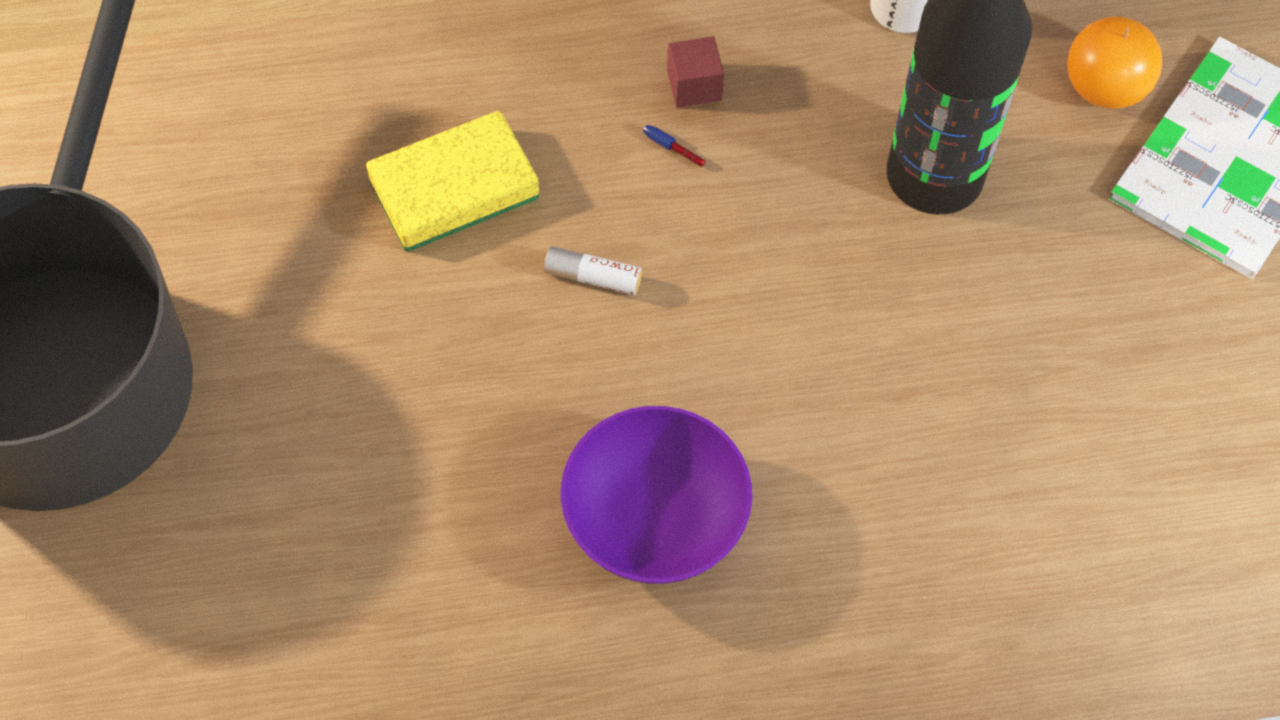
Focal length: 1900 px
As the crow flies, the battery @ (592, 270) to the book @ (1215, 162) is 0.49 m.
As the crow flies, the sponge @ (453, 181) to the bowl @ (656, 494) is 0.29 m.
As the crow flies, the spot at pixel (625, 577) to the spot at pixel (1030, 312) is 0.38 m.
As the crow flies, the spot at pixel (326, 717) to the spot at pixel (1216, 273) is 0.73 m.
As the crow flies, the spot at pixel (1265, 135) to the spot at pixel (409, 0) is 1.16 m.
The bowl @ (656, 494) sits 1.33 m from the camera.
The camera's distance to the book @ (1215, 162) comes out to 1.46 m.
